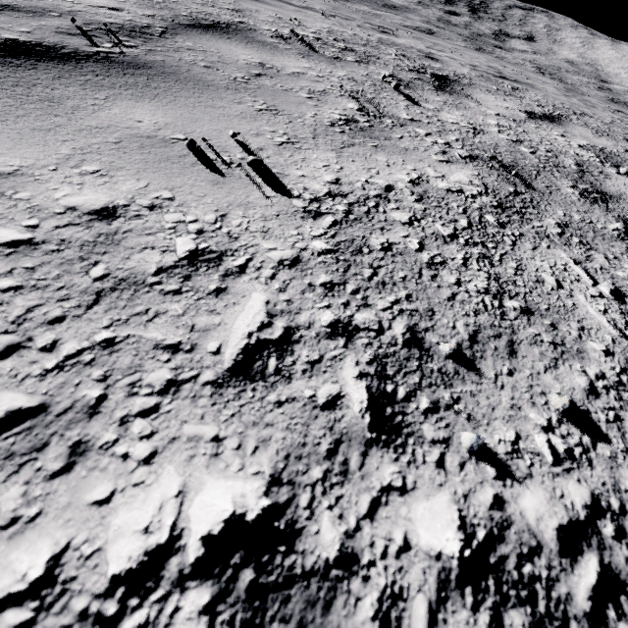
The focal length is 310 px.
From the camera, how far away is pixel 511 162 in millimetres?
1723

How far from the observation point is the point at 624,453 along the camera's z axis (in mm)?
583

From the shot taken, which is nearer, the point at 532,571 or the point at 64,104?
the point at 532,571

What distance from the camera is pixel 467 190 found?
1309 millimetres

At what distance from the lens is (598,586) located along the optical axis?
0.43 meters

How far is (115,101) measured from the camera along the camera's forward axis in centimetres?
119

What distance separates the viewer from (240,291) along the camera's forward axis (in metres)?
0.66

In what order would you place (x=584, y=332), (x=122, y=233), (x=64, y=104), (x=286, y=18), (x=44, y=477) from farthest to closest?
(x=286, y=18)
(x=64, y=104)
(x=584, y=332)
(x=122, y=233)
(x=44, y=477)

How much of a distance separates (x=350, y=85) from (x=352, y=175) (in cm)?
145

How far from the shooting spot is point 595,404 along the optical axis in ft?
2.14

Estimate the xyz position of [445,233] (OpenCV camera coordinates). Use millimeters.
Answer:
(429, -263, 1021)

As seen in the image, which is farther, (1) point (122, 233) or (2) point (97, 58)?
(2) point (97, 58)

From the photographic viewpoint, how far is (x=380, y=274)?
802 millimetres

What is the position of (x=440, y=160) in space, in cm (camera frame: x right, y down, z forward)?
(60, -73, 150)

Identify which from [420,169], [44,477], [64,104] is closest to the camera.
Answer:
[44,477]

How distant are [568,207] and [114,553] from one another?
1.90m

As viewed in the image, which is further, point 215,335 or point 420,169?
point 420,169

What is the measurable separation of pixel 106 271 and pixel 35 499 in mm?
407

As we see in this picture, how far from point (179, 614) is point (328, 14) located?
7834 millimetres

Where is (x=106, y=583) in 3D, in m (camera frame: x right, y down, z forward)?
(-0.22, 0.29, 0.34)

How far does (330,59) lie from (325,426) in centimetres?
311

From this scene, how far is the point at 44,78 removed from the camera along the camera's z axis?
1.19 m

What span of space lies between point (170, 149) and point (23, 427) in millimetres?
919
